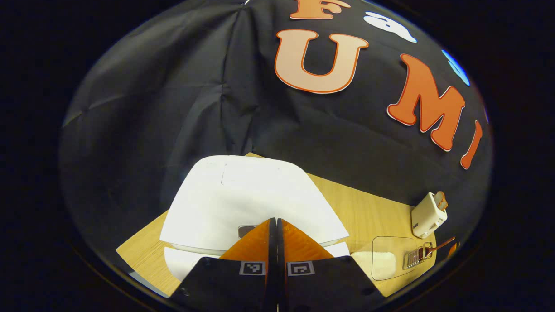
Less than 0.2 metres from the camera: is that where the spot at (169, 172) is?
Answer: No
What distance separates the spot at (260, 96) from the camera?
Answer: Roughly 0.580 metres from the viewpoint.
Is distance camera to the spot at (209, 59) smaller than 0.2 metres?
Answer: No
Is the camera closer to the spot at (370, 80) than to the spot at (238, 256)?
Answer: No
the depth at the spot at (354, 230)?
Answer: Looks like 0.385 metres.
